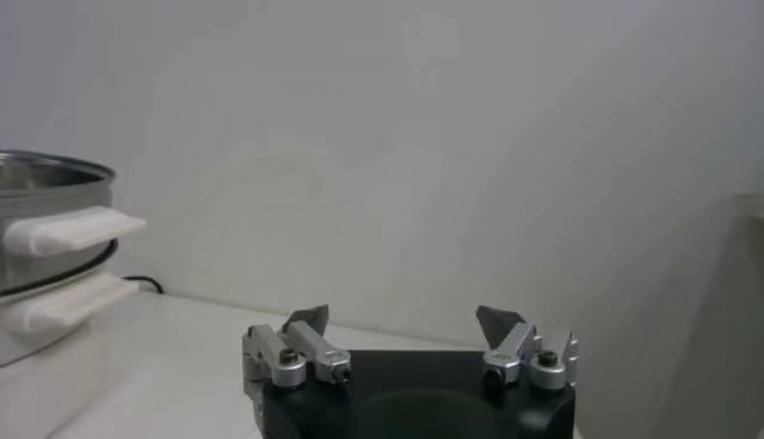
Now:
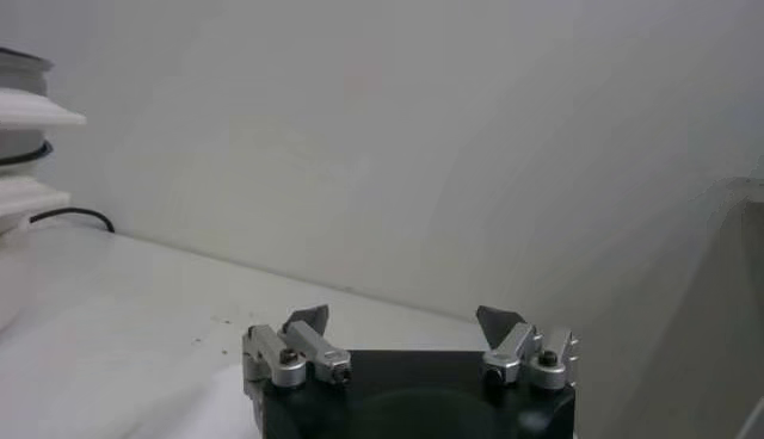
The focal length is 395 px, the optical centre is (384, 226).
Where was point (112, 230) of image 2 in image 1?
[162, 292]
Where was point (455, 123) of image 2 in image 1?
[459, 170]
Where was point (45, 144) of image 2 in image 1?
[113, 241]
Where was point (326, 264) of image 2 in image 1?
[353, 306]
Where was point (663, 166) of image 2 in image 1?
[660, 190]
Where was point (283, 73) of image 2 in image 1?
[300, 141]
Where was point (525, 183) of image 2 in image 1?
[530, 218]
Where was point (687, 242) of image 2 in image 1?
[693, 259]
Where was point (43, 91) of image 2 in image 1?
[110, 202]
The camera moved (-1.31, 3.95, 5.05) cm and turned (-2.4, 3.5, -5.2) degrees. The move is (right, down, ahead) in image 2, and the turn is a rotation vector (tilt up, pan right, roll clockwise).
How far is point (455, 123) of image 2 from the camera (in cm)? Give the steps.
Same point in image 1: (459, 170)
Lens distortion: small
Without the rotation = (459, 170) rotated by (2.4, -3.5, 5.2) degrees = (440, 160)
Shift in y = 160 - 123 = 37 px
Pixels from centre = 160 - 226 = -66 px
Depth = (focal length * move down - pixels from centre * move ahead) / shift = (395 * 3.95 - (-66) * 5.05) / 37 = (1560.25 - (-333.3)) / 37 = 1893.55 / 37 = 51.2 cm
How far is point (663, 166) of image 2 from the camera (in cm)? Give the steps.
Same point in image 1: (660, 190)
Lens distortion: small
Without the rotation = (660, 190) rotated by (2.4, -3.5, 5.2) degrees = (629, 198)
Shift in x = 629 - 663 = -34 px
Pixels from centre = 629 - 384 = 245 px
Depth = (focal length * move right - pixels from centre * move ahead) / shift = (395 * (-1.31) - 245 * 5.05) / (-34) = (-517.45 - 1237.25) / (-34) = -1754.7 / (-34) = 51.6 cm
